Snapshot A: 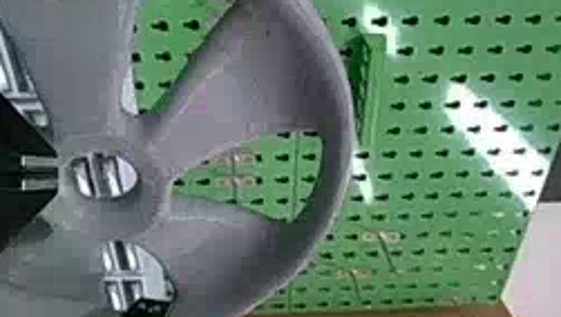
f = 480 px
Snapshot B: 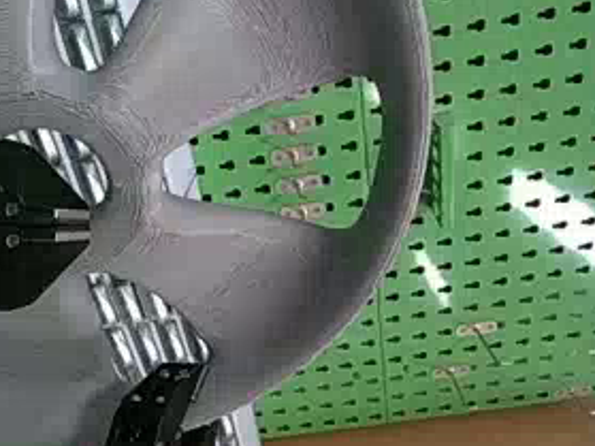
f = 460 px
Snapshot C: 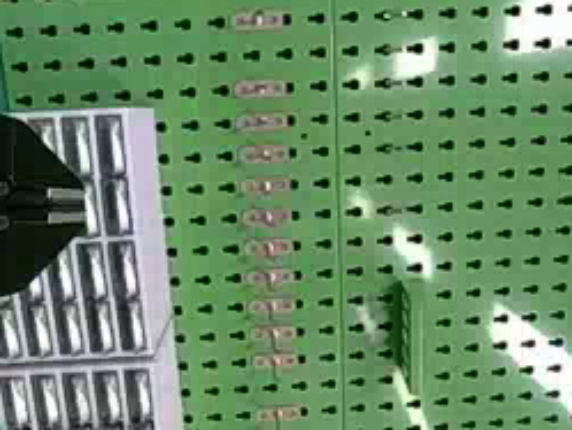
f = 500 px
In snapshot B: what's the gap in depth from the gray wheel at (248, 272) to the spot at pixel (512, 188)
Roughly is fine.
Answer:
The spot at pixel (512, 188) is farther by 56 cm.
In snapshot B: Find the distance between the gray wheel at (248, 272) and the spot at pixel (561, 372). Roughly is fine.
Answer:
Best guess: 97 cm.
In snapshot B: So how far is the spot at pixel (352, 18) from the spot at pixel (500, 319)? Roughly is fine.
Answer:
Best guess: 86 cm.
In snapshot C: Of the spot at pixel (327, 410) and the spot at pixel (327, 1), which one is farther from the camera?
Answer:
The spot at pixel (327, 410), I'd say.
